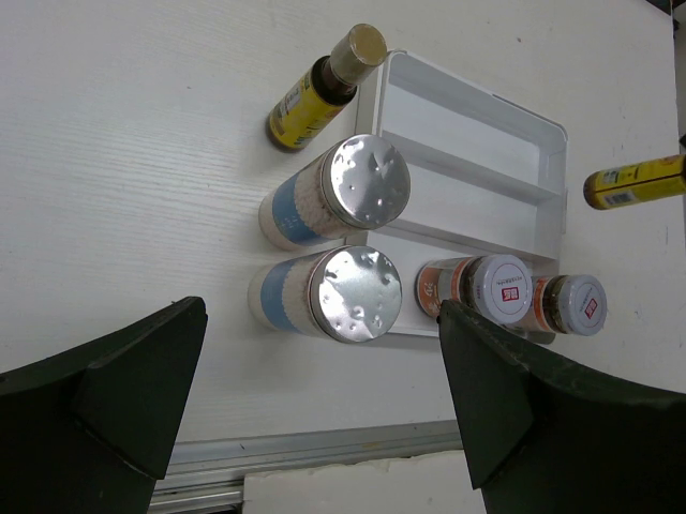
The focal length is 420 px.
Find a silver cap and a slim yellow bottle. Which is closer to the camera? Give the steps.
Silver cap: at (356, 289), depth: about 24.3 cm
Slim yellow bottle: at (327, 88), depth: about 29.2 cm
Depths: 24.3 < 29.2
Closer to the camera: silver cap
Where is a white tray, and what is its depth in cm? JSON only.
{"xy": [485, 157], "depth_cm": 49.5}
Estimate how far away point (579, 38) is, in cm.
61.1
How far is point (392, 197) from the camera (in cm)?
26.0
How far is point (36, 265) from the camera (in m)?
0.300
